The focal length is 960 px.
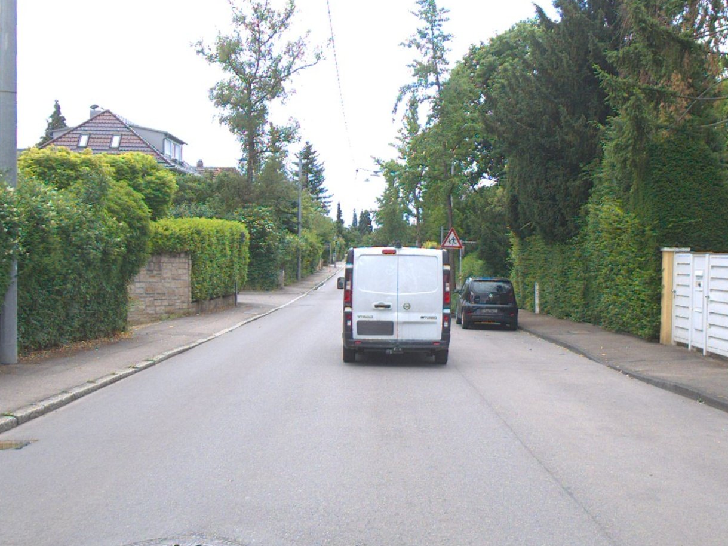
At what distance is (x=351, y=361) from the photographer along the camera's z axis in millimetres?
16482

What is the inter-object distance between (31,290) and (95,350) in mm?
2197

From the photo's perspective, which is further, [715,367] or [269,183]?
[269,183]

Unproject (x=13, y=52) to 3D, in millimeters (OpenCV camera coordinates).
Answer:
(-5196, -3124, 14525)

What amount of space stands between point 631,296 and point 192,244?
14208mm

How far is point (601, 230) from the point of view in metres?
25.5

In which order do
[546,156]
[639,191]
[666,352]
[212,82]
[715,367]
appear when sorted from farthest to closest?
[212,82], [546,156], [639,191], [666,352], [715,367]

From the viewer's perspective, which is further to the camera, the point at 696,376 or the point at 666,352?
the point at 666,352

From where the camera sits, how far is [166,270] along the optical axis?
1171 inches

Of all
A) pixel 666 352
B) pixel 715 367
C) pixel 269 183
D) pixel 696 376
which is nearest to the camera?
pixel 696 376

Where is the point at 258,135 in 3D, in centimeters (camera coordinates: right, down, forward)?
(-617, -765, 5661)

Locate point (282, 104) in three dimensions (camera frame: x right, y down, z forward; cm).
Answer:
(-501, -987, 5970)

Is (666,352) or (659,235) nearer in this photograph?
(666,352)

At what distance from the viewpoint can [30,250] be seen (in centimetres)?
1497

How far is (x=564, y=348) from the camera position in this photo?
20.5 metres

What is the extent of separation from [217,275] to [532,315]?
11.0 meters

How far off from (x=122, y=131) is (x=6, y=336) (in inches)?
2100

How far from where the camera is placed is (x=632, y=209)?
22343mm

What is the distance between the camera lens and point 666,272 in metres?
20.8

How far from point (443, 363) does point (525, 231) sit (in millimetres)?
21814

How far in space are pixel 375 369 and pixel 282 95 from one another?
4480cm

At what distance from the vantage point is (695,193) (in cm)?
2055

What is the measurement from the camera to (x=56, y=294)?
658 inches
